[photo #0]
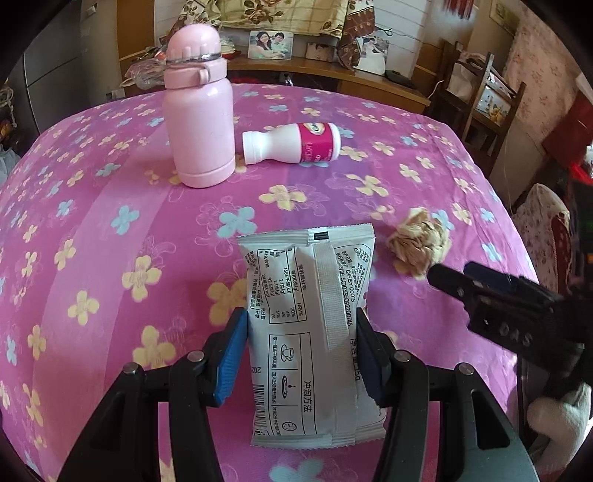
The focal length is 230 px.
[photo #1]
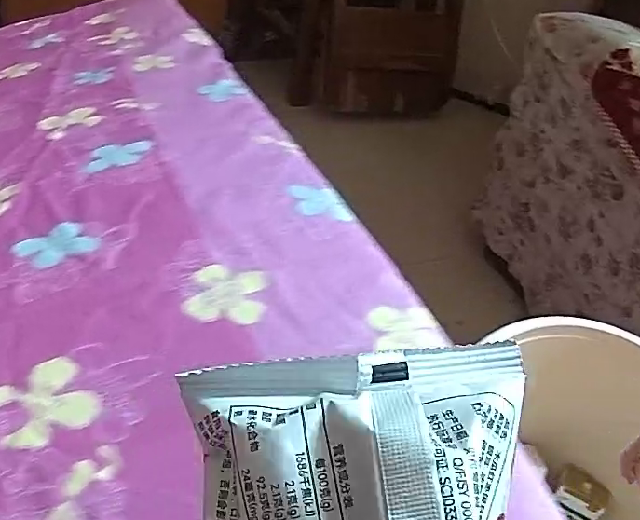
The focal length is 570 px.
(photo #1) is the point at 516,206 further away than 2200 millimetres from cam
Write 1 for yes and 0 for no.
0
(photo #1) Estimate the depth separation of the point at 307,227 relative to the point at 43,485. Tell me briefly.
About 129 millimetres further away.
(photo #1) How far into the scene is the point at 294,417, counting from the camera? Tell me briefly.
Its depth is about 118 millimetres.
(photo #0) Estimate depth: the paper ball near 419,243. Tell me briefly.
Somewhere near 168 millimetres.
